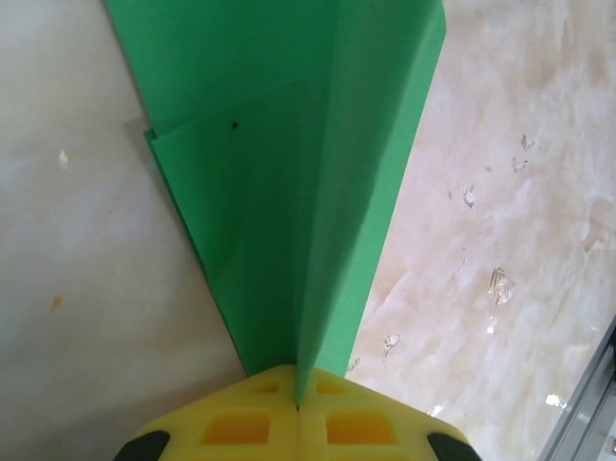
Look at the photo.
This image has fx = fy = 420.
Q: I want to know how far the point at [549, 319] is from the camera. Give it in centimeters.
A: Approx. 19.4 cm
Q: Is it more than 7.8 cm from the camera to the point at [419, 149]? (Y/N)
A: Y
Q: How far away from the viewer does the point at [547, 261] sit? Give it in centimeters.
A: Approx. 18.7 cm
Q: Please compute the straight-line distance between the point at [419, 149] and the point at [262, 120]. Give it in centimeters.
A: Approx. 5.4 cm
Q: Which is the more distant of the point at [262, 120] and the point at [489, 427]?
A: The point at [489, 427]
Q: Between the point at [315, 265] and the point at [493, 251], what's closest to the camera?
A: The point at [315, 265]
